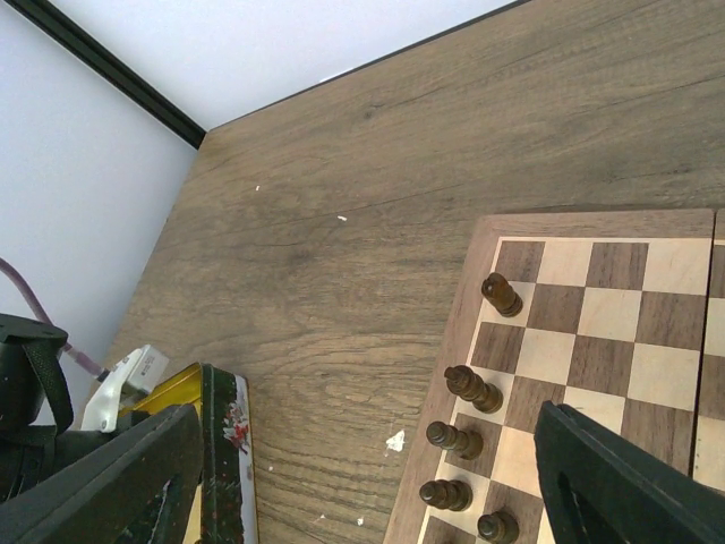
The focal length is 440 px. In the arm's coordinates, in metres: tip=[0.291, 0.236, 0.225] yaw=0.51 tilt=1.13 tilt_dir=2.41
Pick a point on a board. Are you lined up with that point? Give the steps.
Board: at (603, 340)
Going straight down, the gripper lands at: (582, 515)
Error right in the image ≈ 0.037 m
Error up in the image ≈ 0.083 m
Image right, in the arm's axes = (cos(yaw), sin(yaw)) = (cos(0.51), sin(0.51)) = (0.873, 0.488)
Image up, in the arm's axes = (-sin(yaw), cos(yaw)) = (-0.488, 0.873)
Move = error right * image right + error up * image up = 0.037 * (0.873, 0.488) + 0.083 * (-0.488, 0.873) = (-0.008, 0.091) m
New position = tip + move = (0.291, 0.236) + (-0.008, 0.091) = (0.283, 0.327) m
Length of the move = sqrt((-0.008)^2 + 0.091^2) = 0.091 m
Lined up (within 0.02 m)? 0.091 >= 0.02, so no
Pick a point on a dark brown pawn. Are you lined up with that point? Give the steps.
Dark brown pawn: at (496, 289)
Going straight down, the gripper lands at: (582, 515)
Error right in the image ≈ -0.006 m
Error up in the image ≈ 0.114 m
Image right, in the arm's axes = (cos(yaw), sin(yaw)) = (cos(0.51), sin(0.51)) = (0.873, 0.488)
Image up, in the arm's axes = (-sin(yaw), cos(yaw)) = (-0.488, 0.873)
Move = error right * image right + error up * image up = -0.006 * (0.873, 0.488) + 0.114 * (-0.488, 0.873) = (-0.061, 0.097) m
New position = tip + move = (0.291, 0.236) + (-0.061, 0.097) = (0.230, 0.333) m
Length of the move = sqrt((-0.061)^2 + 0.097^2) = 0.115 m
Lined up (within 0.02 m)? 0.115 >= 0.02, so no
